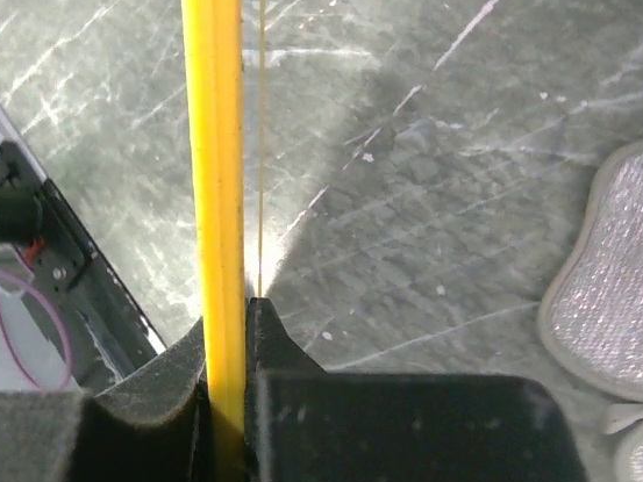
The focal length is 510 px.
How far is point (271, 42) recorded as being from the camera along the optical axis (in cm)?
42.5

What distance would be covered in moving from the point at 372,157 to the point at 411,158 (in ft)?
0.095

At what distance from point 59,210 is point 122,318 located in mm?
147

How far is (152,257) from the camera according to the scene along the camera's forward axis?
47.3 cm

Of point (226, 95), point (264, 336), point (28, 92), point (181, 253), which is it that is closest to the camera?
point (226, 95)

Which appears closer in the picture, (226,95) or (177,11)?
(226,95)

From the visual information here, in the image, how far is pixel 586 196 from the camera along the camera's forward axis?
338mm

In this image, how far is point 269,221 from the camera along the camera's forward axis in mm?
424

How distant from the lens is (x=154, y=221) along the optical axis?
18.61 inches

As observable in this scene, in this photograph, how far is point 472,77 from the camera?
36.3cm

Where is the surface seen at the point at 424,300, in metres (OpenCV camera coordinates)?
(0.073, 0.043, 0.374)

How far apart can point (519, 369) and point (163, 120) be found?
366mm

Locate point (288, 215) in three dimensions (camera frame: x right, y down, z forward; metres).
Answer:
(-0.028, -0.021, 0.416)

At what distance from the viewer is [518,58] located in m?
0.353

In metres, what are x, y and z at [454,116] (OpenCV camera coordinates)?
(0.092, -0.087, 0.368)

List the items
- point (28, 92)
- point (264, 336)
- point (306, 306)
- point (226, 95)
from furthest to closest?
point (28, 92), point (306, 306), point (264, 336), point (226, 95)

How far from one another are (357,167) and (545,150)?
128 millimetres

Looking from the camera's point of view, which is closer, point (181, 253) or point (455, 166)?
point (455, 166)

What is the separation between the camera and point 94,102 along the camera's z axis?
506 millimetres

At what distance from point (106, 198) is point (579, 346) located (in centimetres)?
43.1

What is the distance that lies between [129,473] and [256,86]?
420 mm

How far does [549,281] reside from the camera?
345mm
